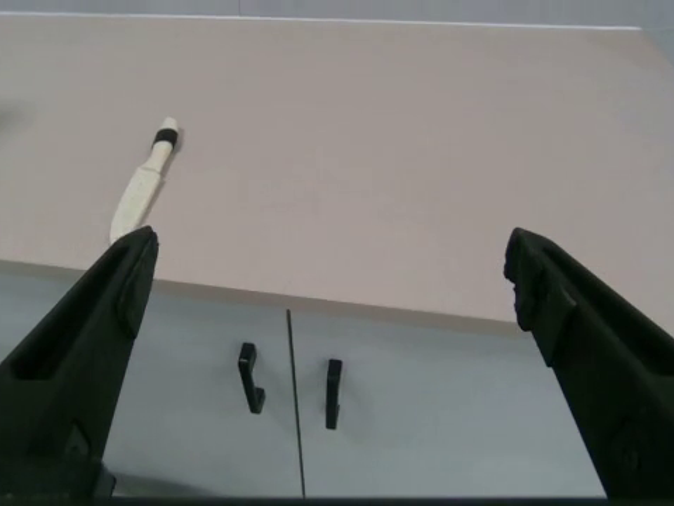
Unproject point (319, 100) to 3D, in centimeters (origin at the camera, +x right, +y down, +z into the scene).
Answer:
(-2.2, -17.6, 52.8)

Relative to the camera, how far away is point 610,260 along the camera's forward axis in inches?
14.21

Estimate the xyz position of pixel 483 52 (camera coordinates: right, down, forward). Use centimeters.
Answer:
(19.3, -26.5, 61.9)

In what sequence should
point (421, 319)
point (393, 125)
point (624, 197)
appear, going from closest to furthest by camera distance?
point (421, 319) → point (624, 197) → point (393, 125)

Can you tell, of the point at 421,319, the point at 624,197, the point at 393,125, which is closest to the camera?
the point at 421,319

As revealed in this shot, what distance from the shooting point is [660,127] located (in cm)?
49.2

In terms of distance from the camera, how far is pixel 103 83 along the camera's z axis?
568mm

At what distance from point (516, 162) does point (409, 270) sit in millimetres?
180

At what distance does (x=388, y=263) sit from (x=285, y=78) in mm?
329

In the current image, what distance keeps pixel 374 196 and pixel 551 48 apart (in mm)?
399

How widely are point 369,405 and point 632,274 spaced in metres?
0.246

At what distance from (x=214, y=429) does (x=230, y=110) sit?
383 millimetres

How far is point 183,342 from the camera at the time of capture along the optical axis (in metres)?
0.405

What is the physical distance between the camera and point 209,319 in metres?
0.372

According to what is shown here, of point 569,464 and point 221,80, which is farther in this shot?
point 221,80

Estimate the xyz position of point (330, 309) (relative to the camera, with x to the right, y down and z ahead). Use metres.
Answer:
(-0.006, 0.042, 0.335)

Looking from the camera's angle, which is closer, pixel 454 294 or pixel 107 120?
pixel 454 294

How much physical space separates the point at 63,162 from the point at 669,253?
547mm

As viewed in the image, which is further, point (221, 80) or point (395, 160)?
point (221, 80)

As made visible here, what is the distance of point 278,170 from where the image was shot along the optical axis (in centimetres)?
43.4

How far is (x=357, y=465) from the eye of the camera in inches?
22.13

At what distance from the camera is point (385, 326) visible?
35.0 cm

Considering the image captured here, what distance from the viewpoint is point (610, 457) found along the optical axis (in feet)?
0.277
